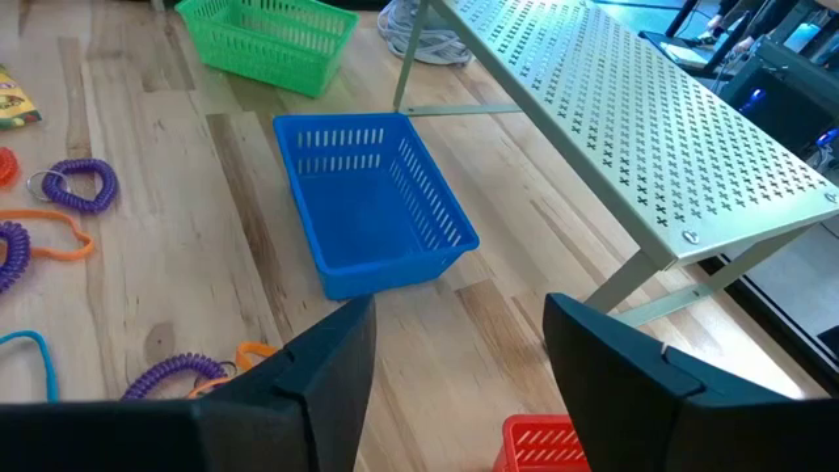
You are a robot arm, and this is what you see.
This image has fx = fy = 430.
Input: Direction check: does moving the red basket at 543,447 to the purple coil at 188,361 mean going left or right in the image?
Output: Left.
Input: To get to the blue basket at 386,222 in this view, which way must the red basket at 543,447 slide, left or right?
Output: Left.
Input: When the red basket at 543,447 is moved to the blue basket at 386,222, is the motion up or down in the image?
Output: Up.
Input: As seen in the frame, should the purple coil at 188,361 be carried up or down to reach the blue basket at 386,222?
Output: Up.
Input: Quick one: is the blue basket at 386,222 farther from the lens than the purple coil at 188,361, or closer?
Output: Farther.
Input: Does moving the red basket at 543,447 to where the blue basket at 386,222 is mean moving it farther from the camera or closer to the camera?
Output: Farther.
